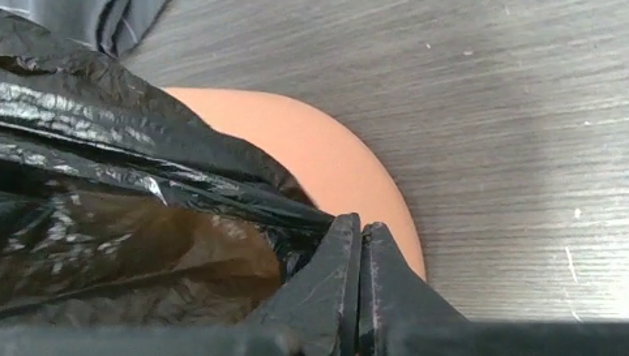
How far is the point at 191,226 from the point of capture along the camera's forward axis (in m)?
0.140

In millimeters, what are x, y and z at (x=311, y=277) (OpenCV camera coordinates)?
(0, 18, 103)

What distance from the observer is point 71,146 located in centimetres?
13.4

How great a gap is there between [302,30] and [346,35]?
31mm

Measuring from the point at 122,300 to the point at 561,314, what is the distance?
20.9 centimetres

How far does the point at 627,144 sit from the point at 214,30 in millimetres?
252

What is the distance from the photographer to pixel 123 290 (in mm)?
135

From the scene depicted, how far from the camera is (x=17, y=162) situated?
0.127 metres

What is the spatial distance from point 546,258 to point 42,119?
0.723 ft

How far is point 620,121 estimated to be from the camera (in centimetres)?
23.0

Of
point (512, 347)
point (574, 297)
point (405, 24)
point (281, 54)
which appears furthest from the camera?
point (281, 54)

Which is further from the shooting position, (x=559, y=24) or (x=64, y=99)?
(x=559, y=24)

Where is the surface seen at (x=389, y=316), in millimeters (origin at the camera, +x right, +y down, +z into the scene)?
(11, 20, 83)

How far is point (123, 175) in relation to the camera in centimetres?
13.3

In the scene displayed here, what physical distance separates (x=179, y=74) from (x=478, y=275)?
0.237 meters

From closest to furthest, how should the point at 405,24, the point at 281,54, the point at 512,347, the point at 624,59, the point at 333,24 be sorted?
the point at 512,347
the point at 624,59
the point at 405,24
the point at 333,24
the point at 281,54

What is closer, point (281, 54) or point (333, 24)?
point (333, 24)

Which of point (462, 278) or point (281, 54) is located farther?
point (281, 54)

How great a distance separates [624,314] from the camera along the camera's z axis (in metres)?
0.243

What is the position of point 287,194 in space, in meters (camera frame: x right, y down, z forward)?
(-0.007, 0.004, 0.150)

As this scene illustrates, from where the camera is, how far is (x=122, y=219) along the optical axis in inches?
5.26

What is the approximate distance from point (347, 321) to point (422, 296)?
0.61 inches

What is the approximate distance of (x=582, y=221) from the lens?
0.810 feet
